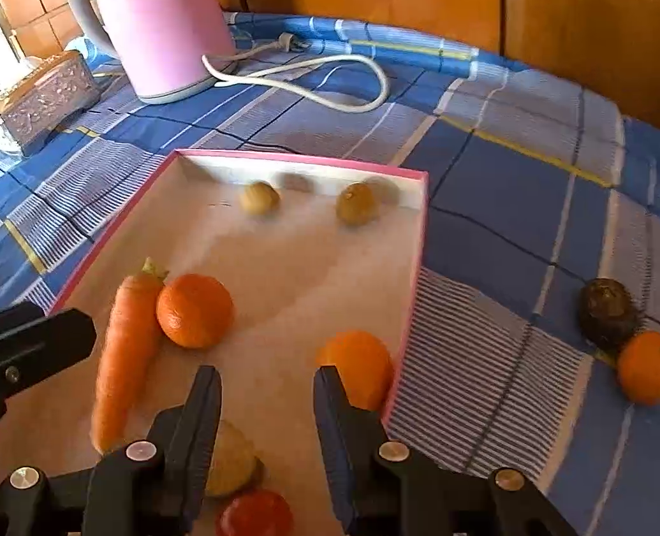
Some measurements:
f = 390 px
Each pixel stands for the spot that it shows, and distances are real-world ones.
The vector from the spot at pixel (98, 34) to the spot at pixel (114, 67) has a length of 8.9 inches.
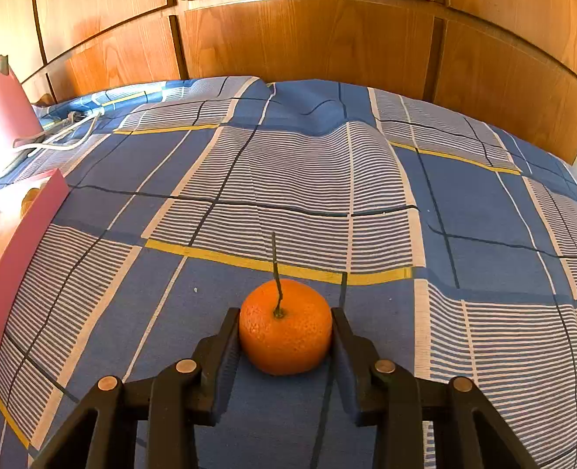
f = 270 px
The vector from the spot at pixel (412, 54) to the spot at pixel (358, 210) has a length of 11.7 inches.
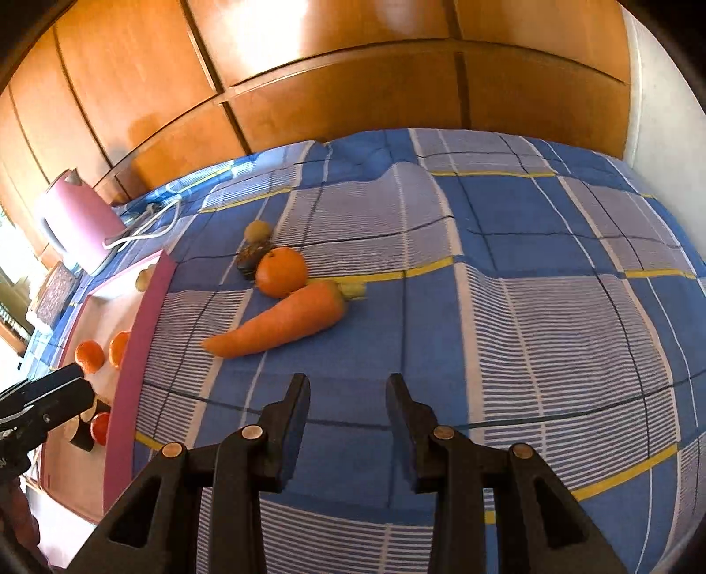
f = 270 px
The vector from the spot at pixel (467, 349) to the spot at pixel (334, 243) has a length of 5.8 inches.
